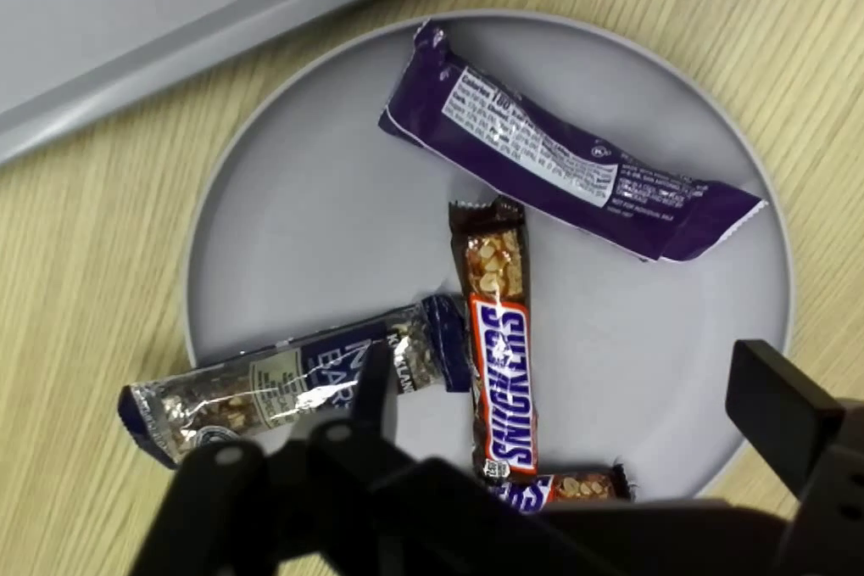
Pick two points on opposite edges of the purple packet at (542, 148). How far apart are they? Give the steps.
Physical size ≈ 14.2 cm
Edges: (403, 72), (716, 243)
Size in the image = √((716 − 403)² + (243 − 72)²) = 357 px
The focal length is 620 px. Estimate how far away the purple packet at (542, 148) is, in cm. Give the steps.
Distance = focal length × physical size / size in the image = 620 × 14.2 / 357 = 24.7 cm
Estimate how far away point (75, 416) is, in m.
0.31
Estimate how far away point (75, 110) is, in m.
0.24
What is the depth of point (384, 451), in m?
0.10
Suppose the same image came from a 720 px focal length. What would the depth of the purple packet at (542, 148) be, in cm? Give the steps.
Distance = focal length × physical size / size in the image = 720 × 14.2 / 357 = 28.6 cm
